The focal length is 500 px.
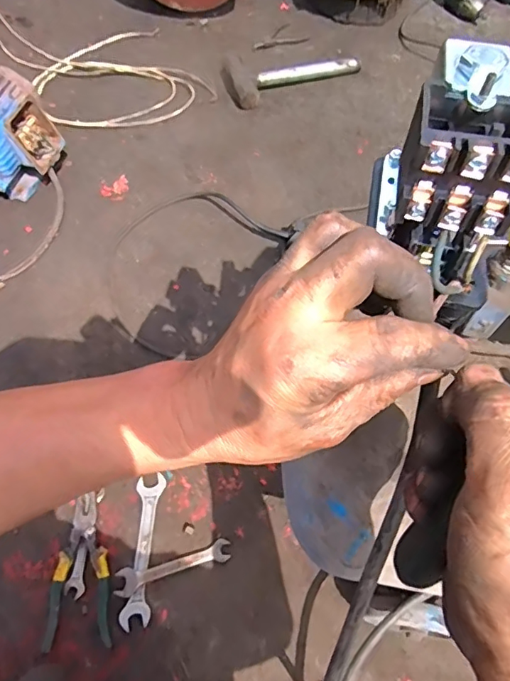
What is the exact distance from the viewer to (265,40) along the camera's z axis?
1334 mm

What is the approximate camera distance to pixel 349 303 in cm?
20.3

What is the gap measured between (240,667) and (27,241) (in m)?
0.80

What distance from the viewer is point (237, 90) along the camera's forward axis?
3.722ft

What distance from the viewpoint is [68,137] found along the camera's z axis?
1.08 meters

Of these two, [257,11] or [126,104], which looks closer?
[126,104]

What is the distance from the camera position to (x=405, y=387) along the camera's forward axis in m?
0.22

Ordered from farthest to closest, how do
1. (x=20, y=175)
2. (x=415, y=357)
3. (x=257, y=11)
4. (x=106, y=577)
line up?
(x=257, y=11) → (x=20, y=175) → (x=106, y=577) → (x=415, y=357)

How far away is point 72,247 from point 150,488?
49.2 centimetres

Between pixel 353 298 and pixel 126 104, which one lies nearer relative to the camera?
pixel 353 298

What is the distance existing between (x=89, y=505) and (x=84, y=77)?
1034mm

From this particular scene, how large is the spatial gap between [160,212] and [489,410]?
902 mm

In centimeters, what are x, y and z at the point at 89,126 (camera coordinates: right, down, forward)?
(-37.1, -47.9, 111.7)

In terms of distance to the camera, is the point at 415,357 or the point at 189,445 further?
the point at 189,445

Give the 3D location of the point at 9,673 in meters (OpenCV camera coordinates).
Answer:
(-0.291, 0.395, 0.592)

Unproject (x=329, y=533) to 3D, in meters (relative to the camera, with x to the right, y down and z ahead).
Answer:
(0.057, 0.147, 0.382)

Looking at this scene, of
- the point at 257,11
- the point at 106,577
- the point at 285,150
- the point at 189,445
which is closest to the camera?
the point at 189,445

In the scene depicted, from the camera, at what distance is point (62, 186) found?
102.4 cm

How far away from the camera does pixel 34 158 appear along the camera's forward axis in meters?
0.95

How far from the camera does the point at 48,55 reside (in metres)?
1.27

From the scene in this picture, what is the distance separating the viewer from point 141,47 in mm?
1337

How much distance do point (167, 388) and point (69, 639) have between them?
21.00 inches
